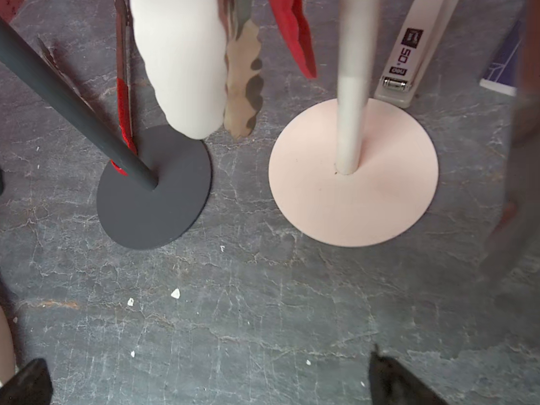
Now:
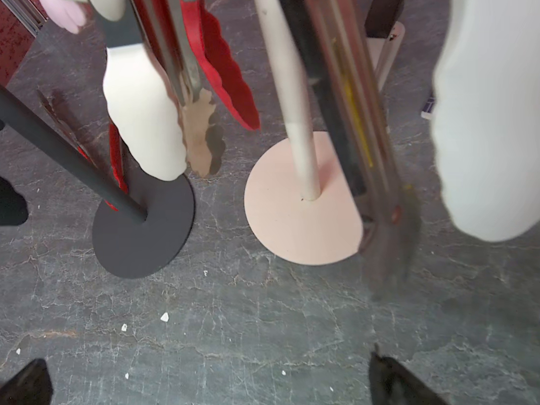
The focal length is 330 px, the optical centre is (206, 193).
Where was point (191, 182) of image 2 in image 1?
[209, 147]
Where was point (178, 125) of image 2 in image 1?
[224, 62]
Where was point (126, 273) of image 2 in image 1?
[134, 244]
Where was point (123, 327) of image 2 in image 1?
[130, 302]
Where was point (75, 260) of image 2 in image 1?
[77, 227]
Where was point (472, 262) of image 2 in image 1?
[533, 254]
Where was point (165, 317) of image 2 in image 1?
[176, 294]
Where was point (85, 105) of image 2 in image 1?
[90, 57]
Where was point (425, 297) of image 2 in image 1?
[475, 290]
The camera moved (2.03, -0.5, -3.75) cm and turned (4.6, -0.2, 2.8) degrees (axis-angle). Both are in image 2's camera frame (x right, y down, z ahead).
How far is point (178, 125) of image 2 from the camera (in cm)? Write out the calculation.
Same point in image 1: (224, 62)
Lens distortion: small, but non-square pixels can throw off triangulation
Depth ≈ 17.3 cm
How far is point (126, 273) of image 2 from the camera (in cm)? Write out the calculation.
Same point in image 1: (134, 244)
Lens distortion: small
Without the rotation = (134, 244) rotated by (-4.6, 0.2, -2.8) degrees = (137, 275)
Shift in x = 137 − 126 = 11 px
Pixels from centre = 137 − 206 = -69 px
Depth = (focal length × move right − pixels from centre × move ahead) ÷ shift = (330 × 2.03 − (-69) × (-3.75)) ÷ 11 = (669.9 − 258.75) ÷ 11 = 411.15 ÷ 11 = 37.4 cm
